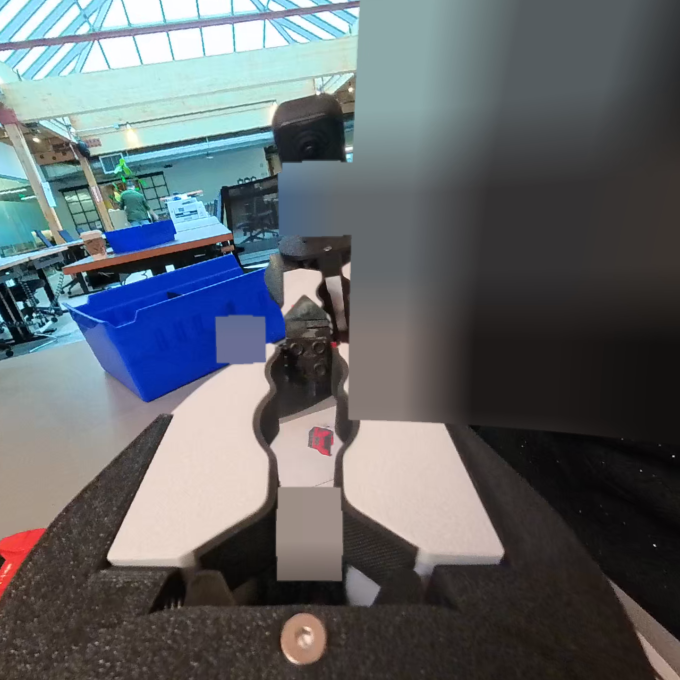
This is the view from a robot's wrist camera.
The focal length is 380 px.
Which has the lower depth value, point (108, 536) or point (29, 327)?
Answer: point (108, 536)
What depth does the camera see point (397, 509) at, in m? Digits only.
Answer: 0.069
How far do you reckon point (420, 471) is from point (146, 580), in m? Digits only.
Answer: 0.054
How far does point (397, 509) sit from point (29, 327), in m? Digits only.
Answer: 4.748
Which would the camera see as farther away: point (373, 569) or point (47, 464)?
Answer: point (47, 464)
